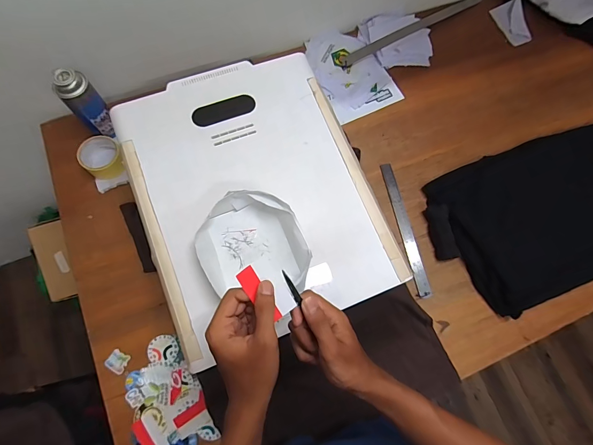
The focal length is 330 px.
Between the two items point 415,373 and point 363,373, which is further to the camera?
point 415,373

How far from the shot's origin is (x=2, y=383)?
1.335 metres

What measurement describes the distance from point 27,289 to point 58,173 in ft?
3.311

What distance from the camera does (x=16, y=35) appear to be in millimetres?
1574

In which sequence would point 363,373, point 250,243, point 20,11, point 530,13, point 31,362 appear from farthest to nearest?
1. point 20,11
2. point 31,362
3. point 530,13
4. point 250,243
5. point 363,373

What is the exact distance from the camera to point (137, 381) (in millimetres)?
634

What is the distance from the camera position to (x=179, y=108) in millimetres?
619

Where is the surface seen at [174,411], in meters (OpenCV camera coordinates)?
(-0.231, 0.356, 0.625)

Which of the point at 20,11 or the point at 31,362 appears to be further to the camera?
the point at 20,11

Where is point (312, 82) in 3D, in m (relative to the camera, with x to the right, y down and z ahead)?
(0.032, -0.281, 0.662)

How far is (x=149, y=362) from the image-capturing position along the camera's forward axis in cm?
64.7

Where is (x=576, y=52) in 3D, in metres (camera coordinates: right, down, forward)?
(0.775, -0.472, 0.915)

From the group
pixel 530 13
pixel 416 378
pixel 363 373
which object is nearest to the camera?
pixel 363 373

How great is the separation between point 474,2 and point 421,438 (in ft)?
3.952

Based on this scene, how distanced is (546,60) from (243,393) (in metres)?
1.149

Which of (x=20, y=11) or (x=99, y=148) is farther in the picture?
(x=20, y=11)

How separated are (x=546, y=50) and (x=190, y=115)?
1003 mm

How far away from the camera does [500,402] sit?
1.424 meters

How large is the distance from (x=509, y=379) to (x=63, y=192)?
5.847 ft

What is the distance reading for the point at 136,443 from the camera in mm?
608

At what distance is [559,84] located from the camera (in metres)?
0.914

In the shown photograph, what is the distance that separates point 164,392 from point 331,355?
43.8cm

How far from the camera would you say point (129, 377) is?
2.083 ft
